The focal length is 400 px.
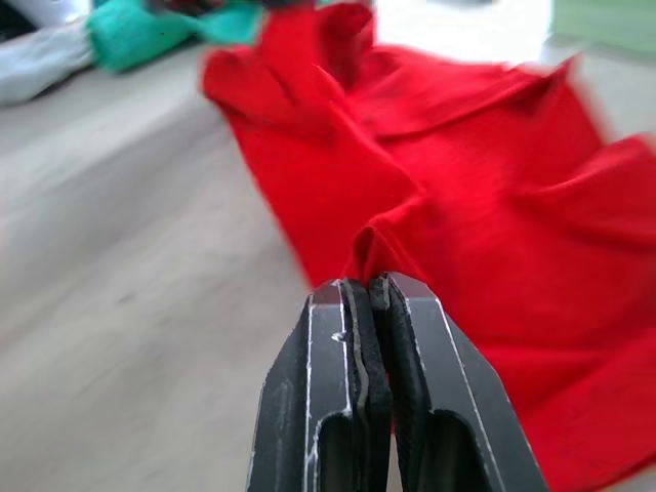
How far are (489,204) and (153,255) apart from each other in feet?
0.594

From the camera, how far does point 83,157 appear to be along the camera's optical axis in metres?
0.315

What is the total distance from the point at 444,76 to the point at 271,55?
11.2cm

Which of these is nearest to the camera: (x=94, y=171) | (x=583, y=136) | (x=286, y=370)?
(x=286, y=370)

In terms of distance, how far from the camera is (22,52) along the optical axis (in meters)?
0.440

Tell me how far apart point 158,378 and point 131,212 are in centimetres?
12.7

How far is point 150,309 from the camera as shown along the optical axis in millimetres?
204

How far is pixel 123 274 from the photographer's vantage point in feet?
0.731

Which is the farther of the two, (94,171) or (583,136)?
(94,171)

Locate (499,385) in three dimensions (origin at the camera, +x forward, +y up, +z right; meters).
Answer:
(0.062, -0.022, 0.027)

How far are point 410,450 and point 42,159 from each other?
0.371 metres

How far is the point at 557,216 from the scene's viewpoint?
6.61 inches

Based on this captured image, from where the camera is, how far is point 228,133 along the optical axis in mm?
308

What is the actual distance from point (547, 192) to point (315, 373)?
153 mm

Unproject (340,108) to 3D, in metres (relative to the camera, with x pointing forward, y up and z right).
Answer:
(0.235, 0.080, 0.008)

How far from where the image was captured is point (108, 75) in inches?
16.69

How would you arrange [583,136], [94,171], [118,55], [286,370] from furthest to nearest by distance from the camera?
[118,55], [94,171], [583,136], [286,370]

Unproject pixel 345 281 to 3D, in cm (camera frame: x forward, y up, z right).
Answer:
(8.7, -0.8, 0.4)

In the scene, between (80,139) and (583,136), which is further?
(80,139)

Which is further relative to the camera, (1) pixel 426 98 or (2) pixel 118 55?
(2) pixel 118 55

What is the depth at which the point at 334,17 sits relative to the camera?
259 mm

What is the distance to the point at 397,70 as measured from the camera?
27.0 centimetres

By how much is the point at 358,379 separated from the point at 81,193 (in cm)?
28.9
